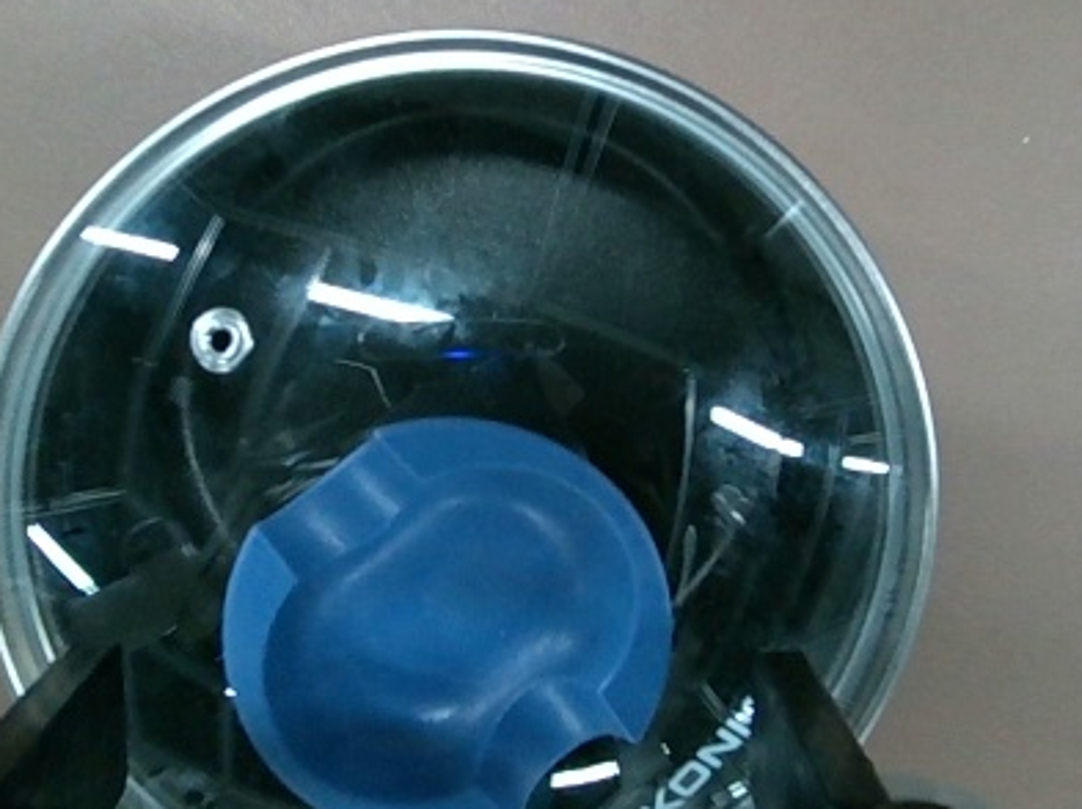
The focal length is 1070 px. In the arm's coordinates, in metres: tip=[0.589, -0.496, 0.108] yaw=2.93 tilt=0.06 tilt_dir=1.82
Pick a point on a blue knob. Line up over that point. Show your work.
Blue knob: at (444, 631)
Where the gripper would land: (442, 671)
Offset right in the image ≈ 0.002 m
Offset up in the image ≈ 0.016 m
Image right, in the arm's axes = (cos(yaw), sin(yaw)) = (cos(2.93), sin(2.93)) = (-0.978, 0.210)
Image up, in the arm's axes = (-sin(yaw), cos(yaw)) = (-0.210, -0.978)
Move = offset right × image right + offset up × image up = 0.002 × (-0.978, 0.210) + 0.016 × (-0.210, -0.978) = (-0.005, -0.015) m
New position = tip + move = (0.589, -0.496) + (-0.005, -0.015) = (0.584, -0.511) m
Length of the move = √((-0.005)² + (-0.015)²) = 0.016 m
Lined up before moving (within 0.02 m)? 0.016 < 0.02, so yes
